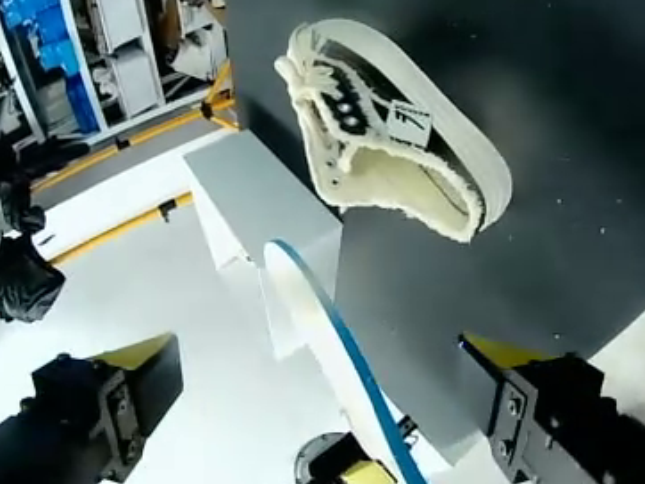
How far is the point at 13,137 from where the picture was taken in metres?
2.077

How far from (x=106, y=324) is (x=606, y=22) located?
7.032 ft

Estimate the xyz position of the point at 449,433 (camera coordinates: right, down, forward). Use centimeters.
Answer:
(22.7, 34.9, 58.6)

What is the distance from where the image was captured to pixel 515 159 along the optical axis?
25.3 cm

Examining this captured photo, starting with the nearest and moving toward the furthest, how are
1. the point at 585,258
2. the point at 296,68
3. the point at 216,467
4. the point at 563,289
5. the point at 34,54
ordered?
the point at 585,258 < the point at 563,289 < the point at 296,68 < the point at 216,467 < the point at 34,54

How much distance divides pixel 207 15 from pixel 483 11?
2.251m

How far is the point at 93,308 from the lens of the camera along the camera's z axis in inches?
69.93

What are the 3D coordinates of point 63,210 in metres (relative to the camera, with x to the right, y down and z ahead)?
(-1.586, -0.157, 1.896)

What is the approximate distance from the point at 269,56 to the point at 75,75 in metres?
1.996

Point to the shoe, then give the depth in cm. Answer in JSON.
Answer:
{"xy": [392, 134], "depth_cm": 25.9}

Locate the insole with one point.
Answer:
[353, 385]

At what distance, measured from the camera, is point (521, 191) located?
262mm

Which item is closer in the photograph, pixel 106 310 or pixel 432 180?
pixel 432 180

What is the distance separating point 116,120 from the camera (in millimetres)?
2102

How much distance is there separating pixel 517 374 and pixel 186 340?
6.035 ft

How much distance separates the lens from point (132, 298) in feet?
6.025

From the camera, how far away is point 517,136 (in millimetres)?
241

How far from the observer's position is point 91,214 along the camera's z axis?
2.035 metres

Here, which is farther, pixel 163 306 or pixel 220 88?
pixel 220 88
